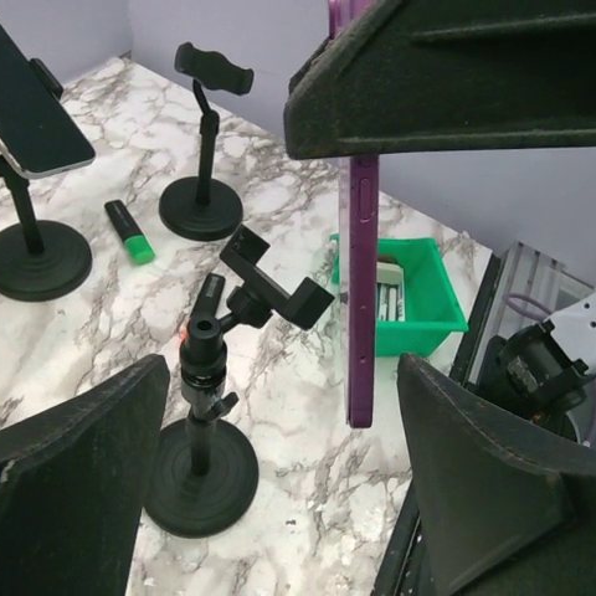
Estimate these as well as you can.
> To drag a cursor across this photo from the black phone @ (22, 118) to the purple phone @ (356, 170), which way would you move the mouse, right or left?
right
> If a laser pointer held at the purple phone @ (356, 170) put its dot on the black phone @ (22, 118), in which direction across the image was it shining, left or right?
left
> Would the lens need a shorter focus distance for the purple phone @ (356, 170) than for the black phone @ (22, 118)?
yes
